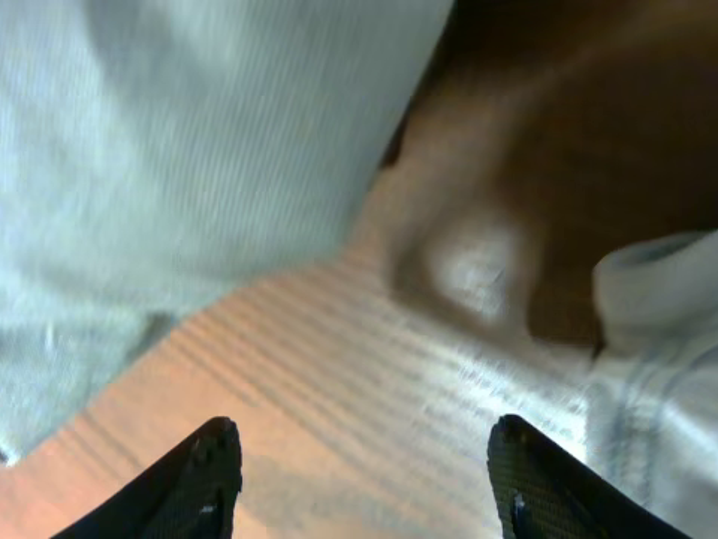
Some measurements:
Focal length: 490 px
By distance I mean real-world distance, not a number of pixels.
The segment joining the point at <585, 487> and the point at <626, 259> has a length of 52 mm.
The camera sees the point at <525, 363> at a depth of 114 mm.
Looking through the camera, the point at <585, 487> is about 64 mm away.
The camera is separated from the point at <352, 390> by 144 mm.
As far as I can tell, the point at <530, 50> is 99 mm from the camera.
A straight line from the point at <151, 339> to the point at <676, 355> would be 102 mm long.
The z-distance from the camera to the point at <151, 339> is 88 mm.
